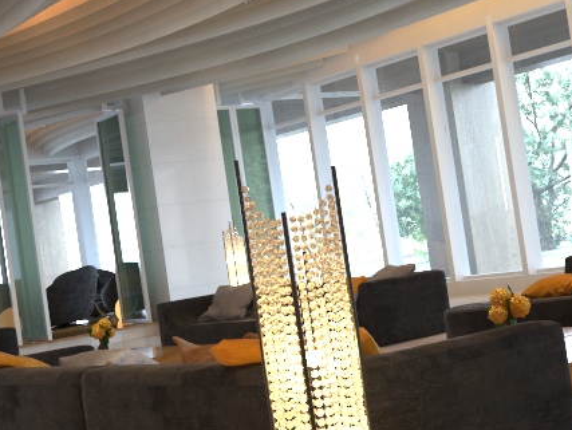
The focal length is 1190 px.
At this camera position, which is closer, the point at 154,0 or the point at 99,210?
the point at 154,0

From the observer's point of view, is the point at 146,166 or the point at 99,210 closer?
the point at 146,166

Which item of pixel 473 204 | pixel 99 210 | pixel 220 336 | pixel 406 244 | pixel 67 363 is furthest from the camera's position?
pixel 99 210

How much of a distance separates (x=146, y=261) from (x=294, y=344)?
15.2m

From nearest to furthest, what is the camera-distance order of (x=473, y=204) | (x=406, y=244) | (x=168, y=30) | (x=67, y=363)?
(x=67, y=363)
(x=168, y=30)
(x=473, y=204)
(x=406, y=244)

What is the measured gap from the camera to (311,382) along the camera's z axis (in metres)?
2.95

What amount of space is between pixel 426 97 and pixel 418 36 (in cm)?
85

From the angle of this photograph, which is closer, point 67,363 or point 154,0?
point 67,363

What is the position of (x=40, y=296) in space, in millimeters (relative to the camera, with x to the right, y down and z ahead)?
(-3378, 1129, 16910)

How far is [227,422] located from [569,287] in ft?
17.0

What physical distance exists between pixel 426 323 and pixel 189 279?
786cm

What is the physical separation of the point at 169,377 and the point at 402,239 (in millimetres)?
13134

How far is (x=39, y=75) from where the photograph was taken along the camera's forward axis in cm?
1531

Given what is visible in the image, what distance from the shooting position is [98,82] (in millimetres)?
16734

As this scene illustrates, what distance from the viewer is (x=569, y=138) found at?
575 inches

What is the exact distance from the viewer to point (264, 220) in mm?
2910

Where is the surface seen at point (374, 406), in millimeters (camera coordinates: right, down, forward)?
(264, 569, 3531)

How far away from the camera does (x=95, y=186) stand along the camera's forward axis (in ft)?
82.2

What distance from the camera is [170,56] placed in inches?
625

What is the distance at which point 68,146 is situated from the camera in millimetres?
24883

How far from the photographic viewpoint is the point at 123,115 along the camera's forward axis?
18.3 metres

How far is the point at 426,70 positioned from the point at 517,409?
42.1 ft

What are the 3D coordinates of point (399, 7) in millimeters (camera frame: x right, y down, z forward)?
(1376, -2510, 14246)
